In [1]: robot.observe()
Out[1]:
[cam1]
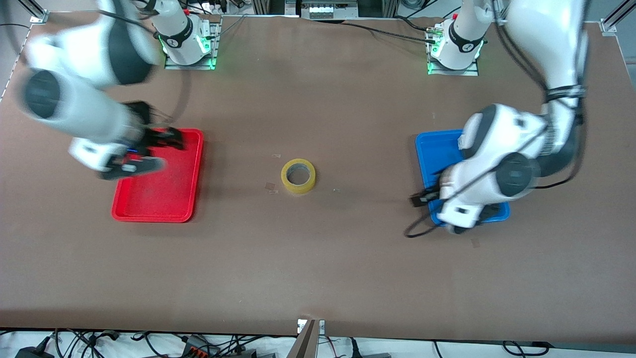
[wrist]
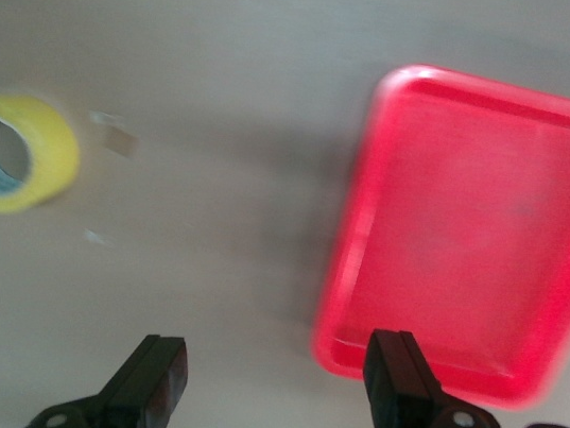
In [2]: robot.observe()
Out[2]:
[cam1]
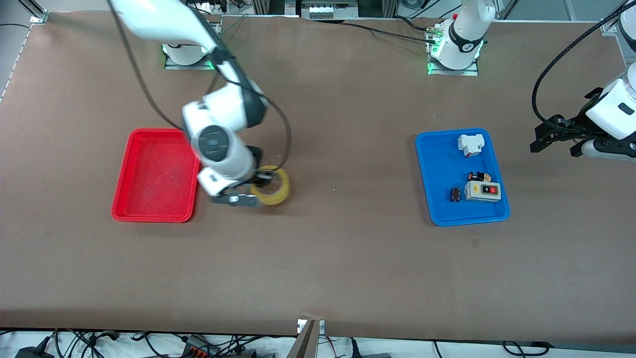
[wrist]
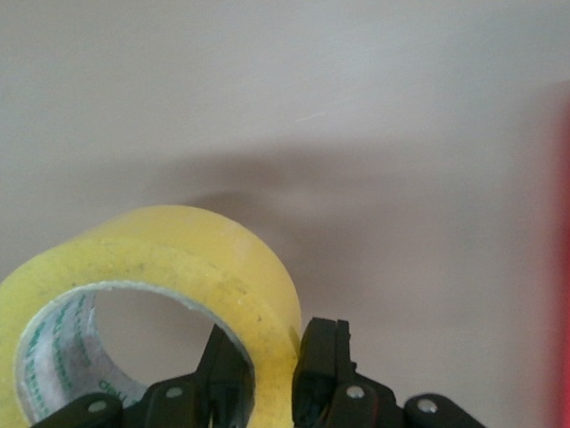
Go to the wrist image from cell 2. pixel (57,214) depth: 29 cm.
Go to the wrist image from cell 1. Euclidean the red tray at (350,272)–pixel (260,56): 24 cm.
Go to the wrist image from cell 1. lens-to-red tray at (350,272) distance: 44 cm.
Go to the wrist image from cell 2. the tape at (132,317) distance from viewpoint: 30 cm.
